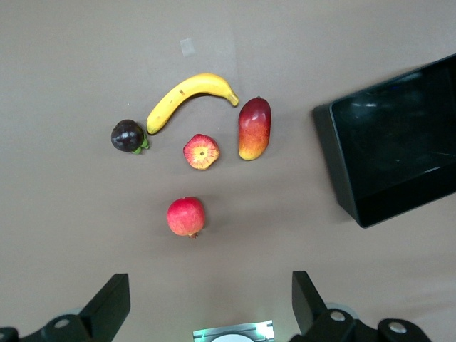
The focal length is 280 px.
Prompt: At what distance from the camera does the red fruit at column 186, row 215 appear?
Response: Close to 21.4 inches.

Prompt: What's the minimum gripper opening that fits around the red fruit at column 186, row 215?
Response: Somewhere near 3.0 inches.

Prompt: If I drew a straight line from the banana at column 209, row 83 to the red fruit at column 186, row 215, how long would it be?
Response: 10.1 inches

